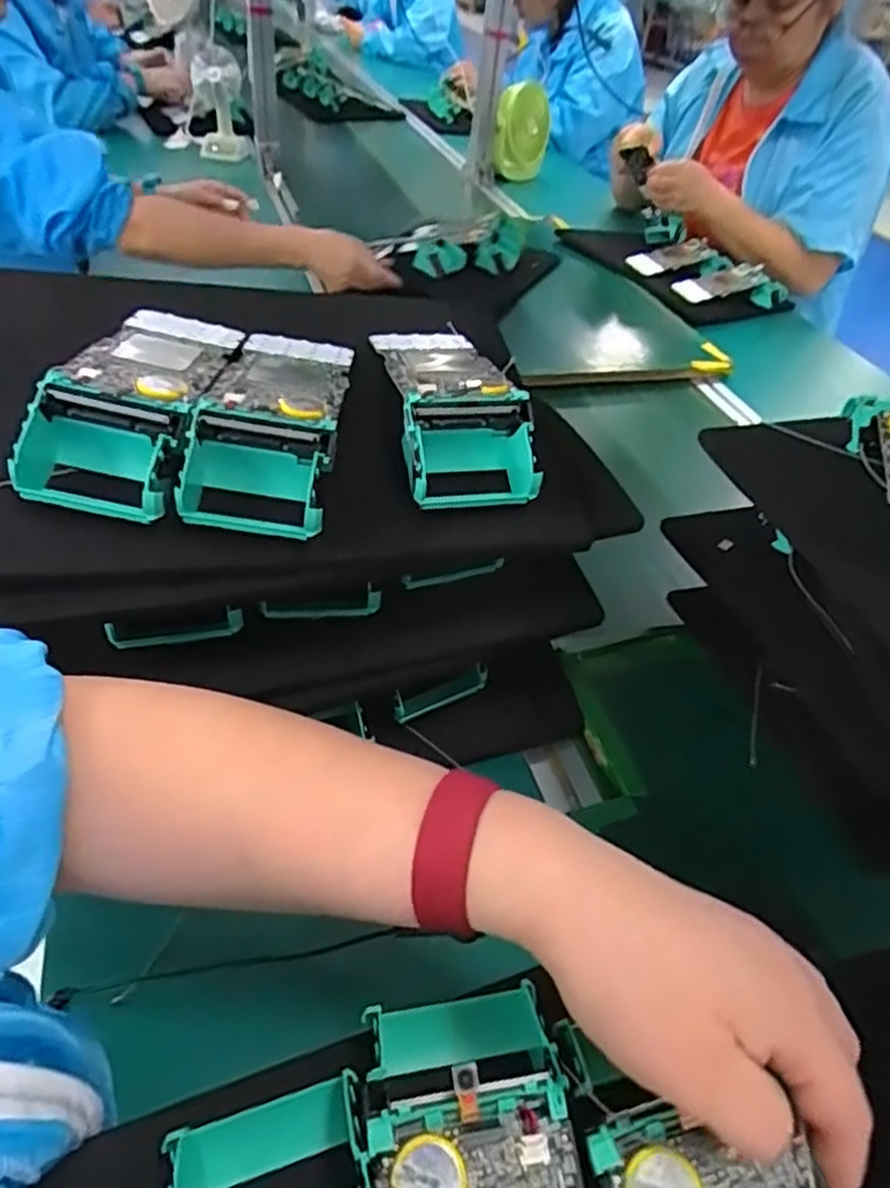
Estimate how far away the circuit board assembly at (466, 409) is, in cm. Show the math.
Edge pixels: (453, 331), (453, 508)
Real size ≈ 10.7 cm
Size in pixels = 508 - 331 = 177 px
Focal length ≈ 720 px
Depth = focal length · real size / size in pixels = 720 · 10.7 / 177 = 43.5 cm
